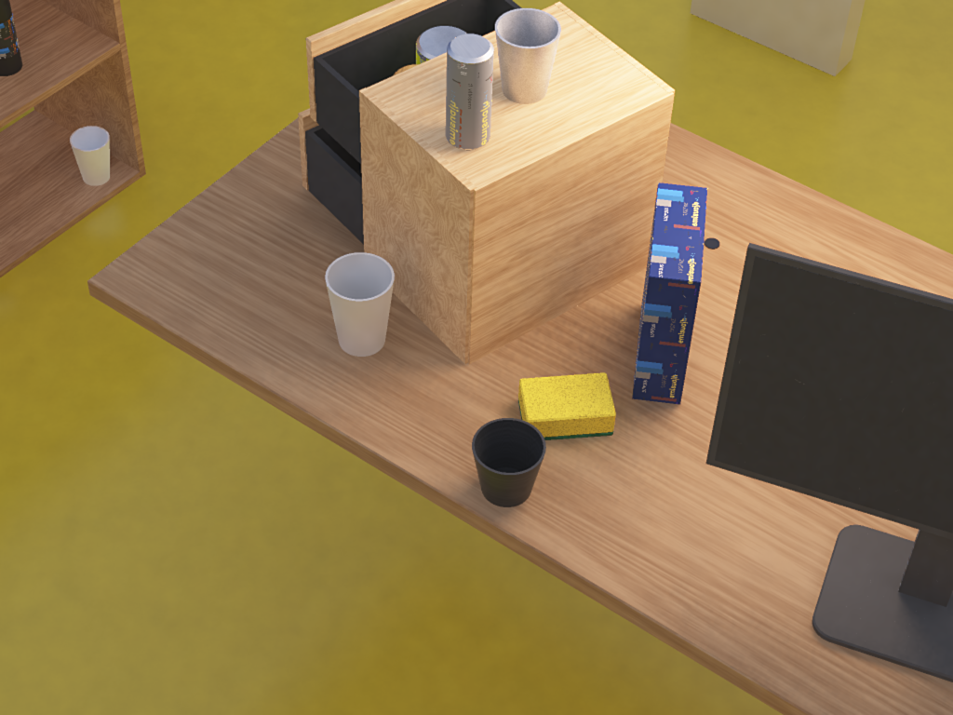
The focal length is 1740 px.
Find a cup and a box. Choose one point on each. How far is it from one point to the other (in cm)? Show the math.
Cup: pixel (526, 53), depth ≈ 203.8 cm
Box: pixel (670, 292), depth ≈ 203.6 cm
Gap in the image plane ≈ 32.7 cm
Depth gap = 203.8 - 203.6 = 0.2 cm
Distance = √(gap in the image plane² + depth gap²) = √(32.7² + 0.2²) = 32.7 cm
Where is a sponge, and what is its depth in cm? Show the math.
Pixel: (568, 406)
Edge pixels: (521, 410), (613, 403)
Size in pixels = √((613 - 521)² + (410 - 403)²) = 92 px
True size ≈ 11.3 cm
Depth = focal length · true size / size in pixels = 1740 · 11.3 / 92 = 213.7 cm
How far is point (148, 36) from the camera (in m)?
3.839
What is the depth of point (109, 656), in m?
2.753
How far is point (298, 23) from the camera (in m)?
3.885
